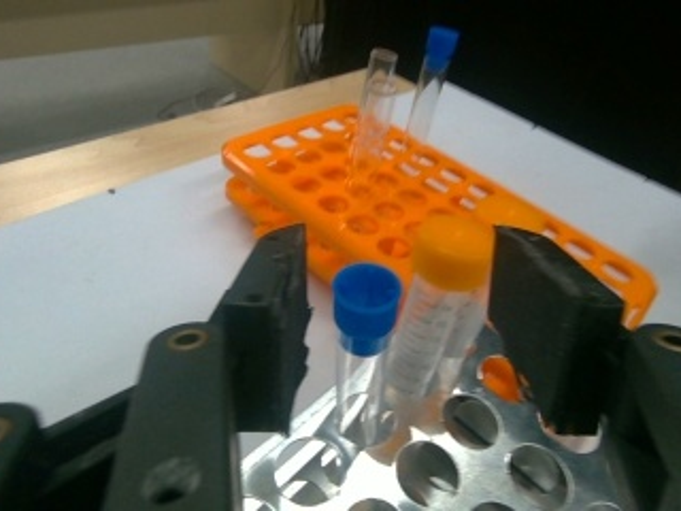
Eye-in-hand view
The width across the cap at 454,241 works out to 1.9 centimetres.
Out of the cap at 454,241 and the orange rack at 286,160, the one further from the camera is the orange rack.
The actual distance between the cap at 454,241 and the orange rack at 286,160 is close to 18.7 centimetres.
